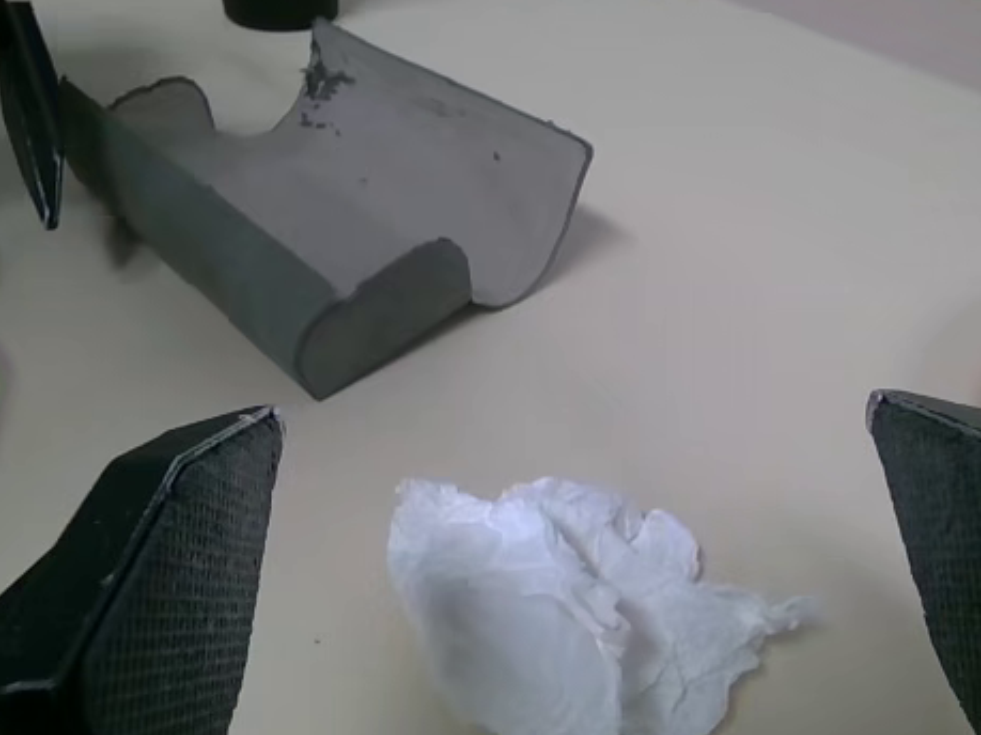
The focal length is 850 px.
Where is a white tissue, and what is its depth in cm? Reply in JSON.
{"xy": [571, 631], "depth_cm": 14.5}
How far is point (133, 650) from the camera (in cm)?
6.3
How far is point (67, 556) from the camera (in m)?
0.064
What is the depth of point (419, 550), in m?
0.164
